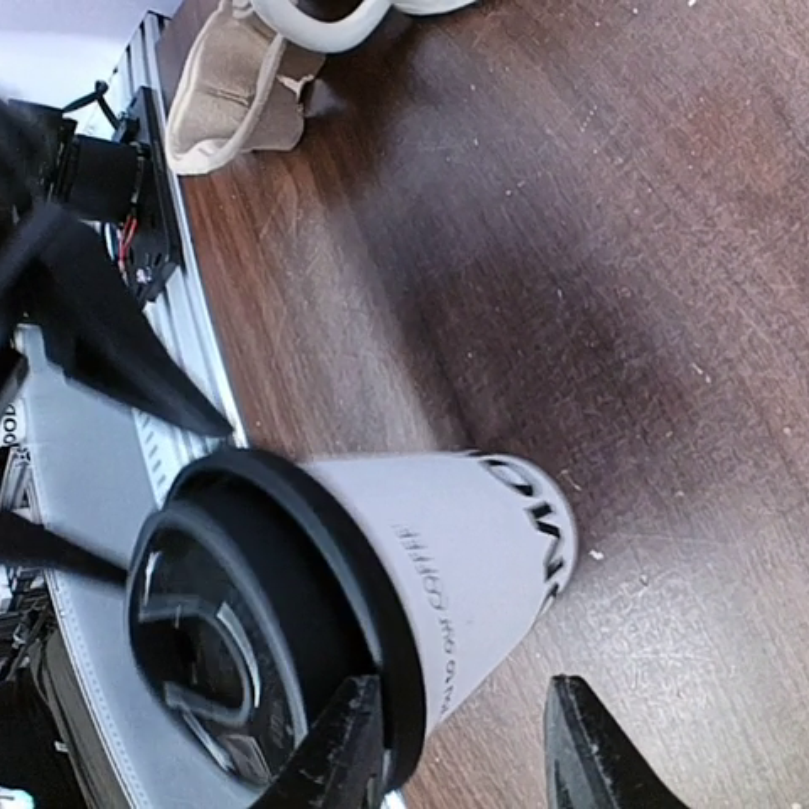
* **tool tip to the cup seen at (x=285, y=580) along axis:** 0.4 inches.
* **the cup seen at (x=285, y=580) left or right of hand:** Left.
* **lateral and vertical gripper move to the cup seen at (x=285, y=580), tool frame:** Left 1.2 inches, then up 0.9 inches.
